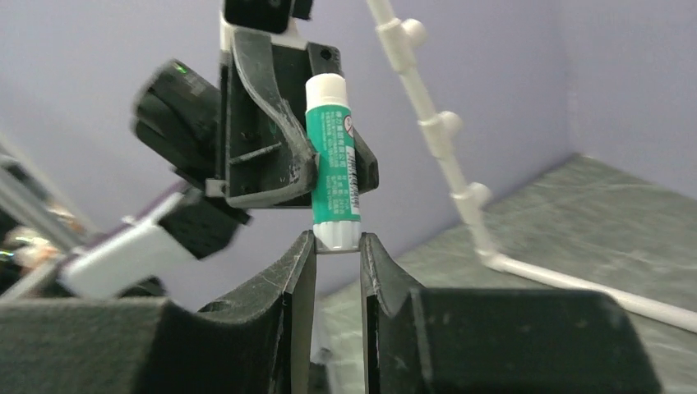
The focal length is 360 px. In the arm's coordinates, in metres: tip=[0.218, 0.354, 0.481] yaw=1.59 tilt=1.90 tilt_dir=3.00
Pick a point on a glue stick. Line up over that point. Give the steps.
Glue stick: pixel (333, 157)
Spot straight below the gripper: (341, 240)
Gap right in the picture ≈ 0.012 m (as if seen from straight overhead; perspective puts the point's pixel left of the landing spot)
Gap up in the picture ≈ 0.009 m
Picture right, in the arm's axes = (cos(yaw), sin(yaw)) = (cos(1.59), sin(1.59)) = (-0.019, 1.000)
Picture up, in the arm's axes = (-sin(yaw), cos(yaw)) = (-1.000, -0.019)
Move = gap right × picture right + gap up × picture up = 0.012 × (-0.019, 1.000) + 0.009 × (-1.000, -0.019) = (-0.009, 0.012) m
Goal = tip + move = (0.218, 0.354) + (-0.009, 0.012) = (0.209, 0.366) m
Length of the move = √((-0.009)² + 0.012²) = 0.015 m
Lined up before the move (within 0.02 m)? 0.015 < 0.02, so yes
